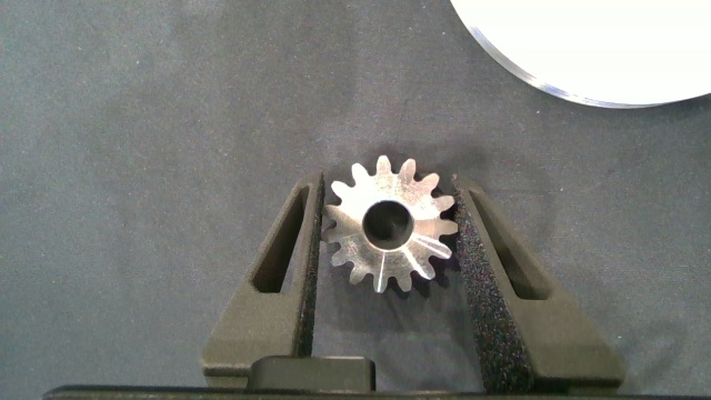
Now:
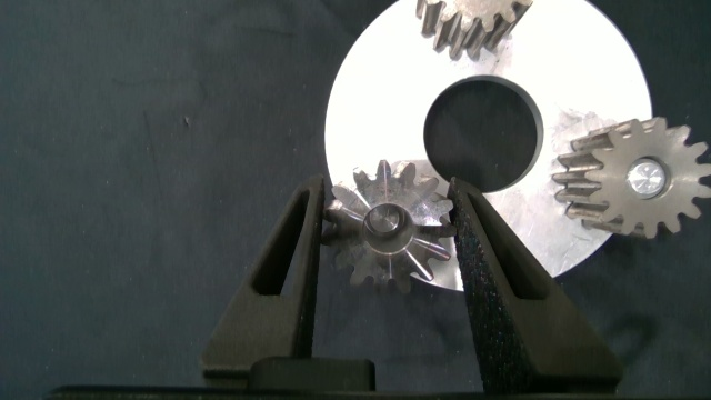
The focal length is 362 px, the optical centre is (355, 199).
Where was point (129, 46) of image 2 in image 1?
out of view
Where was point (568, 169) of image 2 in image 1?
out of view
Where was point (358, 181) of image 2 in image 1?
moved
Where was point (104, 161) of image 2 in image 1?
out of view
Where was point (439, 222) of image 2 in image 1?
moved
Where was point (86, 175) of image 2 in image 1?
out of view
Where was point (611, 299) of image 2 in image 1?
out of view
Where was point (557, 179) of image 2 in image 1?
out of view
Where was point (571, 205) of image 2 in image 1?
out of view
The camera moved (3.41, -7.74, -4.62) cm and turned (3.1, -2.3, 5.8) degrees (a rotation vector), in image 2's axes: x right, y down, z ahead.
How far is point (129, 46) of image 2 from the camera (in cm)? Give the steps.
Match in image 1: out of view, so can't triangulate
Depth by eye ~ 17.6 cm
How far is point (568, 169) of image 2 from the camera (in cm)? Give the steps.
Match in image 1: out of view, so can't triangulate
Depth by eye ~ 15.2 cm
